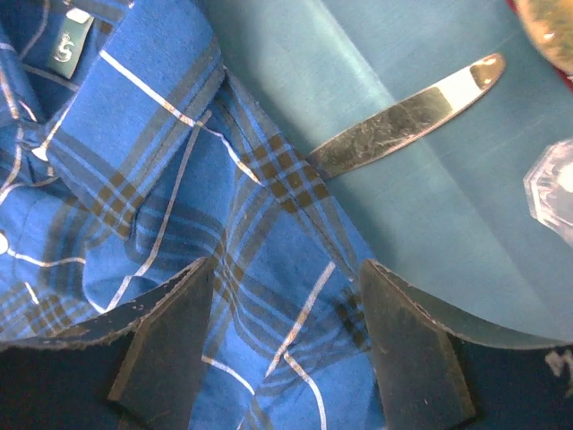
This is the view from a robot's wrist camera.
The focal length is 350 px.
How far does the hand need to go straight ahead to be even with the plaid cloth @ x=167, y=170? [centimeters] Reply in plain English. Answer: For the fingertips to be even with the plaid cloth @ x=167, y=170, the arm must advance 4.8 cm.
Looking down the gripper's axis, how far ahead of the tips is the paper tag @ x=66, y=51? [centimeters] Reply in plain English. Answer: The approach depth from the fingertips to the paper tag @ x=66, y=51 is about 11.9 cm.
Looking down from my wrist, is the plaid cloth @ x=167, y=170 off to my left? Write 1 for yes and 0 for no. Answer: 1
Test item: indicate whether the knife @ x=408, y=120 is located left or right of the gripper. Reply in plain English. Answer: Measured against the claw, the knife @ x=408, y=120 lies right.
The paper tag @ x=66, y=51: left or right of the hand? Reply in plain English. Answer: The lateral correction needed for the paper tag @ x=66, y=51 is to the left.
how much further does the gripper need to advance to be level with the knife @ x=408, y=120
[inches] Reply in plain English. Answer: Only counting the approach direction, the knife @ x=408, y=120 is forward of the fingertip plane by 2.6 in.
